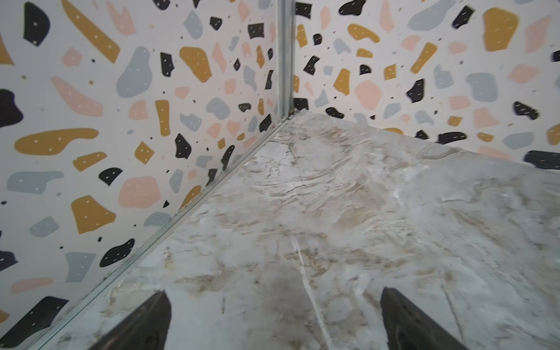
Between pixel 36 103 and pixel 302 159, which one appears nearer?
pixel 36 103

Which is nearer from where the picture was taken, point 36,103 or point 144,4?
point 36,103

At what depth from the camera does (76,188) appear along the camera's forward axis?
25.0 cm

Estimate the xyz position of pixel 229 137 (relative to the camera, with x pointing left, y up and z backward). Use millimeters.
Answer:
(109, 73, -462)

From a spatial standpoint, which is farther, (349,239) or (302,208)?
(302,208)

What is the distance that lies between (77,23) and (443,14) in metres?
0.519

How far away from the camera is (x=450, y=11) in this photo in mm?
369

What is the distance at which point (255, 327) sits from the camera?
0.712 ft

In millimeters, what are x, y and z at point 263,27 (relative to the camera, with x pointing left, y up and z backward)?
(34, 285, -453)

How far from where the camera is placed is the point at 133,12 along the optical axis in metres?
0.255

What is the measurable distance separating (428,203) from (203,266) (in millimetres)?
340

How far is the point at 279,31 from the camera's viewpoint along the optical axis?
0.491 metres

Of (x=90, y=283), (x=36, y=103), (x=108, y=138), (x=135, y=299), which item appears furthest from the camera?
(x=90, y=283)

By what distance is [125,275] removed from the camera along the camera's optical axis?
0.264 metres

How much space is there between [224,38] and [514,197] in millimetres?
531

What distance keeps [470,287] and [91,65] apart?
48.4cm

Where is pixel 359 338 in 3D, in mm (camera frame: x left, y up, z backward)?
(-78, -151, -207)

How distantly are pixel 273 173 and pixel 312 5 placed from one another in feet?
1.138

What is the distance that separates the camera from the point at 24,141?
0.669 ft

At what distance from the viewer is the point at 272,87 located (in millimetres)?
547

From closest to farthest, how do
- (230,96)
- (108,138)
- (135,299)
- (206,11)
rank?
(135,299) → (108,138) → (206,11) → (230,96)

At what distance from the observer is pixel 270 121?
1.914 feet

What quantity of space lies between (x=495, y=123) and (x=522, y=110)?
0.036 meters
